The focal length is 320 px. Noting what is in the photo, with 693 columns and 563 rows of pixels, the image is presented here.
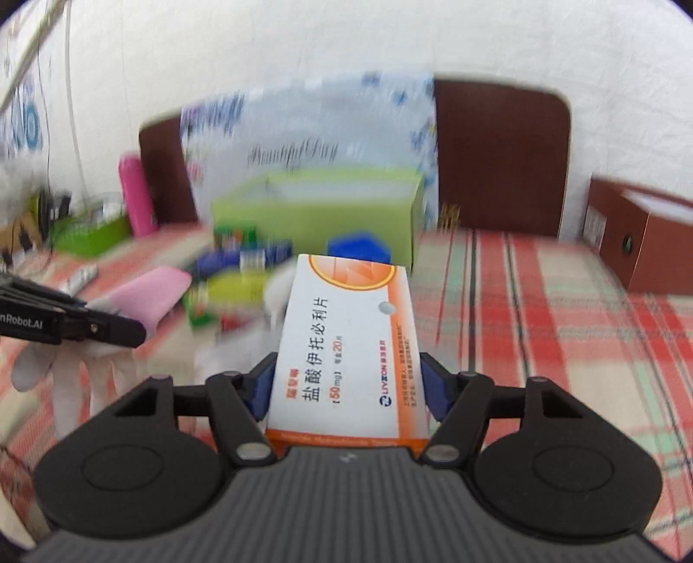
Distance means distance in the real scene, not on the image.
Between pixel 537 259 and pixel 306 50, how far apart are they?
48.0 centimetres

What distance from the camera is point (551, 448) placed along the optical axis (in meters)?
0.050

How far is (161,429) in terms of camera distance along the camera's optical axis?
0.056m

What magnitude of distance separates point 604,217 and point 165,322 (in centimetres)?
61.1

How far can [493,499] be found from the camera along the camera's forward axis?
40 mm

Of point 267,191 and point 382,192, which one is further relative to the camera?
point 267,191

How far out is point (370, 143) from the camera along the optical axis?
467 mm

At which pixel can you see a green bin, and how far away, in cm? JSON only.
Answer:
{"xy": [320, 208], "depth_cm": 36.9}

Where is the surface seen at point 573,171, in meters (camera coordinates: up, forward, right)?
(0.174, 0.401, 0.363)

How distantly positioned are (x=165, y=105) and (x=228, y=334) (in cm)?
59.3

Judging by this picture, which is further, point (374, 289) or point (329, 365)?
point (374, 289)

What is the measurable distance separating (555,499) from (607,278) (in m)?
0.421

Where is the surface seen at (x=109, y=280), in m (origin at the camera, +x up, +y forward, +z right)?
(-0.001, 0.450, -0.413)

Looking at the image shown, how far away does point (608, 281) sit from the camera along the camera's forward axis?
1.036 feet

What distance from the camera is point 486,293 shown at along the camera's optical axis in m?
0.339

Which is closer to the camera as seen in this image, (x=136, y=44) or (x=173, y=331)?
(x=173, y=331)

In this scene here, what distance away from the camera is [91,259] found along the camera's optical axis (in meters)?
0.550

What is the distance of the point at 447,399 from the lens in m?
0.093
